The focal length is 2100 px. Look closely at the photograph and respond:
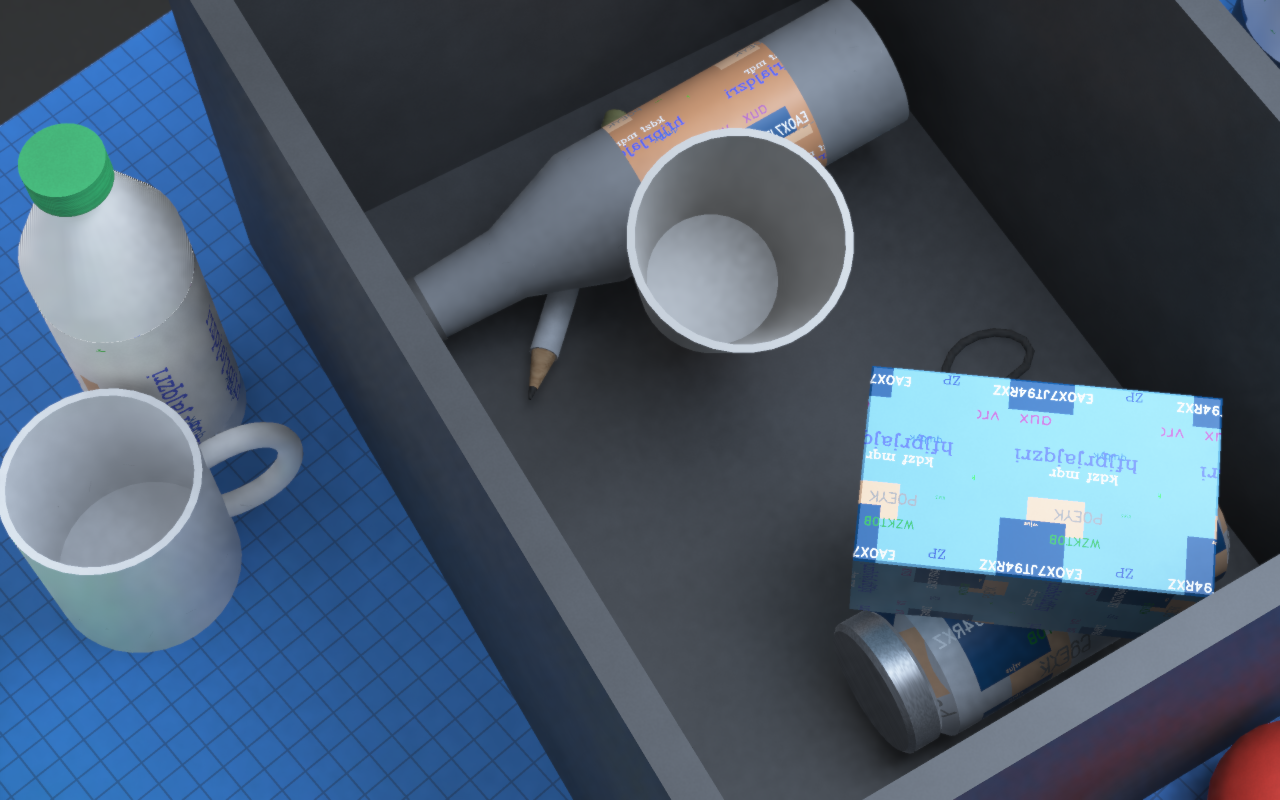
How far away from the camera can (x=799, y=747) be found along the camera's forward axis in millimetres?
820

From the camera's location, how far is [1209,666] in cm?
63.7

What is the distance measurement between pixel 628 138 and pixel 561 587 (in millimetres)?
292

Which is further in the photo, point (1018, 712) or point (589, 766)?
point (589, 766)

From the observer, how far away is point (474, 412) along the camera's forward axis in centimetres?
64.3

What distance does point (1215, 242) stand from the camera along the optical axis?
76.3 centimetres

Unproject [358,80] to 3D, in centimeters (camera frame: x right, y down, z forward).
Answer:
(-11.3, -12.9, 84.8)

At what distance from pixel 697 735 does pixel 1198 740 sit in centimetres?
19.0

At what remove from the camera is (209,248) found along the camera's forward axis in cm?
92.5

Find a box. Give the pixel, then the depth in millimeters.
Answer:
(1035, 502), 717 millimeters

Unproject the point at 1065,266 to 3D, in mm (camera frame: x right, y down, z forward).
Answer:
(179, -56, 883)

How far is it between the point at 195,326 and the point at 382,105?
0.432 feet

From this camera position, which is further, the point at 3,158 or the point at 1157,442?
the point at 3,158

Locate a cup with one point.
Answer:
(738,242)

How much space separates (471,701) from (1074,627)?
237 mm

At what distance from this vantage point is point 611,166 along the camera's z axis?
0.855 m

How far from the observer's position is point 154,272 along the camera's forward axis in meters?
0.760

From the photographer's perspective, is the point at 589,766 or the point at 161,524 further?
the point at 161,524

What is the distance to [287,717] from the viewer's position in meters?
0.829
